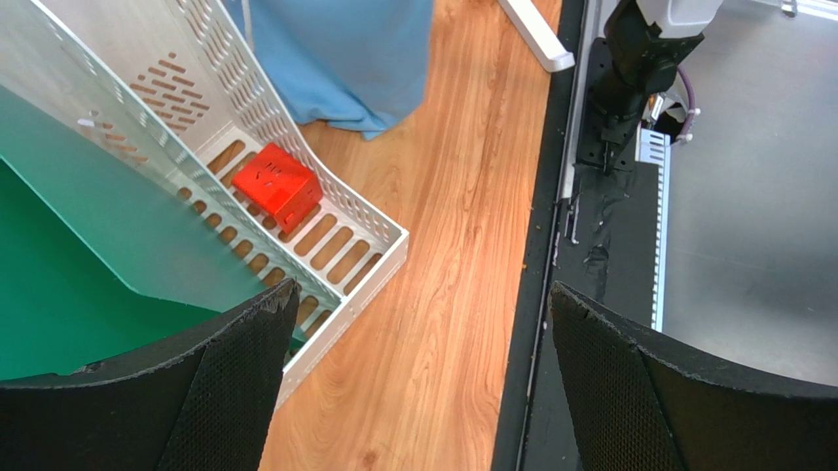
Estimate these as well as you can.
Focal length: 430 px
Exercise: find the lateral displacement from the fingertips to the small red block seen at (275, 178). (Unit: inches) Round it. For the small red block seen at (275, 178): 6 in left.
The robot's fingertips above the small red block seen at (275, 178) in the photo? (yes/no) No.
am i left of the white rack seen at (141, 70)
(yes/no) No
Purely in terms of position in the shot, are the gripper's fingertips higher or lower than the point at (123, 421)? In the shot, the gripper's fingertips appear higher than the point at (123, 421).
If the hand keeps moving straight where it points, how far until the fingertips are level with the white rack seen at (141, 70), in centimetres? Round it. 26 cm.
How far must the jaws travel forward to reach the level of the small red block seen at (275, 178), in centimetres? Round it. About 23 cm along the axis.
